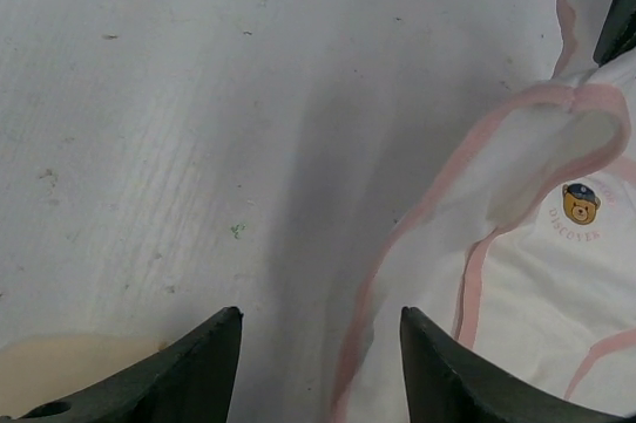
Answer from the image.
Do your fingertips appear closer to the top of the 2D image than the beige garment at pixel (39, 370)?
Yes.
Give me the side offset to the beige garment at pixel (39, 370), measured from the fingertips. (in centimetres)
9.5cm to the left.
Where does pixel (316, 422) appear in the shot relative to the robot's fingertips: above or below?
Below.
